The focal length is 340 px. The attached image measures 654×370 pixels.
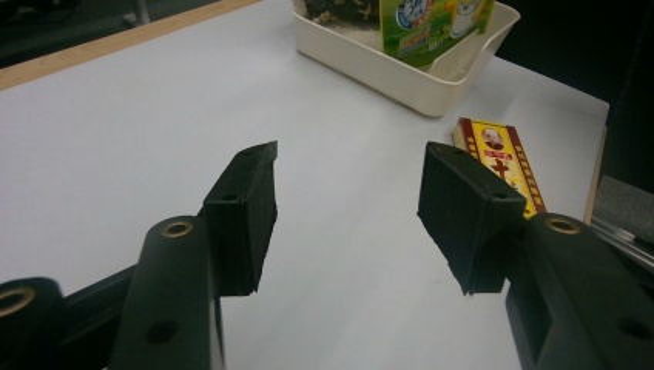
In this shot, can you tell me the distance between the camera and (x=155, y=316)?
0.175 feet

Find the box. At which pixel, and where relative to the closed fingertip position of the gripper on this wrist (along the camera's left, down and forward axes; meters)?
(500, 162), offset (-0.154, -0.016, 0.198)

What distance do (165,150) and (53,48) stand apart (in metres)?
1.739

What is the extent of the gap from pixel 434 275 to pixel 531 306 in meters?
0.187

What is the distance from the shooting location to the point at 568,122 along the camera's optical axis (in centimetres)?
41.1

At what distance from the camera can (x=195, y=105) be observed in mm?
341

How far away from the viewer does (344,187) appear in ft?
0.964

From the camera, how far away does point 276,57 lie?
423 mm

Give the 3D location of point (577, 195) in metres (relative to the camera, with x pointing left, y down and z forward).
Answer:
(-0.246, 0.009, 0.326)

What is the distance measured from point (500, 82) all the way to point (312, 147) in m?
0.301

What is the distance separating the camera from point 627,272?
61 millimetres

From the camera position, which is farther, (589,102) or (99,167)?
(589,102)

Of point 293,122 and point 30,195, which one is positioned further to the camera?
point 293,122

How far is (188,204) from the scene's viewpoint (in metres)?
0.261

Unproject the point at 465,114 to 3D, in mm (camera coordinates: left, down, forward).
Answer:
(-162, -83, 391)

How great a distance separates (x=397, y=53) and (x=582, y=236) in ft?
1.093

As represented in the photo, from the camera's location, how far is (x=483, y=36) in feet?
1.299

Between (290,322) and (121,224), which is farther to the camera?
(121,224)
